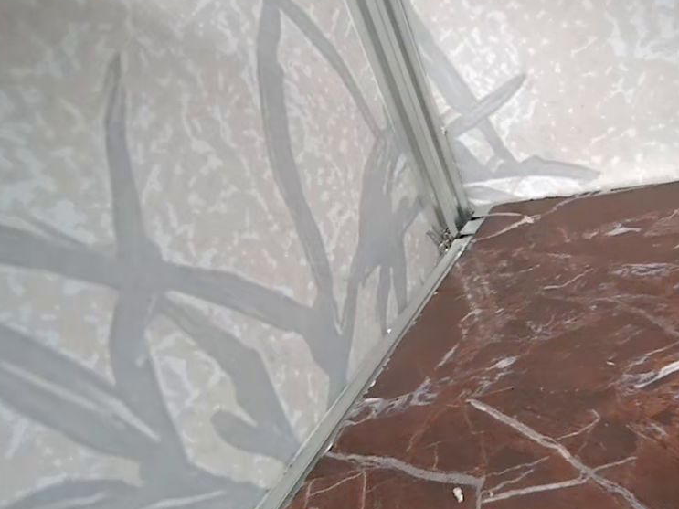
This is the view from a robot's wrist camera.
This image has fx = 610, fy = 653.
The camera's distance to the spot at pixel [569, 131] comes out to 511 mm.
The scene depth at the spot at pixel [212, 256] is 423 mm.
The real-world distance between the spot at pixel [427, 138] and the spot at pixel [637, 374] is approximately 321 mm.
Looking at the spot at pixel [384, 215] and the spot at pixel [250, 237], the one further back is the spot at pixel [384, 215].
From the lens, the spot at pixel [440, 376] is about 372 mm away.
